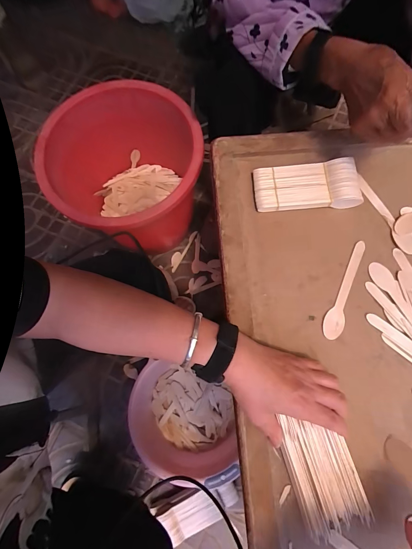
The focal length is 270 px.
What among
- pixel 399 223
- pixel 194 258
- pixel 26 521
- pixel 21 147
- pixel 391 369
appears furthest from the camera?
pixel 21 147

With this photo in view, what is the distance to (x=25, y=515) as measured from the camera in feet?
0.88

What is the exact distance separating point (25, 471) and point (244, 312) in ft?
0.95

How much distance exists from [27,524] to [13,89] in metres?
1.56

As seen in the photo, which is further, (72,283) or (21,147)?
(21,147)

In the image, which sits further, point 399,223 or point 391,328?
point 399,223

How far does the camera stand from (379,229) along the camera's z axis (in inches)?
16.60

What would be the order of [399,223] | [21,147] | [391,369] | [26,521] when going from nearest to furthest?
[26,521]
[391,369]
[399,223]
[21,147]

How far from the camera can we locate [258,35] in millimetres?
420

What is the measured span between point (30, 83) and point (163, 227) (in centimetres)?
98.0

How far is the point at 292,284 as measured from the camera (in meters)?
0.40

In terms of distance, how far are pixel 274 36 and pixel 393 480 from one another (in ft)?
2.03

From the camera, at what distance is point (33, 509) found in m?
0.28

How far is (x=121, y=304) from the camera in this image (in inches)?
11.53

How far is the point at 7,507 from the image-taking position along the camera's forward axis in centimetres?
22.4

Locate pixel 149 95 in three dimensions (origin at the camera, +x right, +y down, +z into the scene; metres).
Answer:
(-0.142, -0.453, 0.684)

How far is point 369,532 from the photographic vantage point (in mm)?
320

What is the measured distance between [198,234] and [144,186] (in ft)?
0.79

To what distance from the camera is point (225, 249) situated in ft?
1.32

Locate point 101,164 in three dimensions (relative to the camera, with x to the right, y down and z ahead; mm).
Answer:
(-337, -353, 871)

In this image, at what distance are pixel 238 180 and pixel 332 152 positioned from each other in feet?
0.52

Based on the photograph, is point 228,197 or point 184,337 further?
point 228,197

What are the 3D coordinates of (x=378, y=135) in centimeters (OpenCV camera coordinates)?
(22.4, -18.1, 35.3)
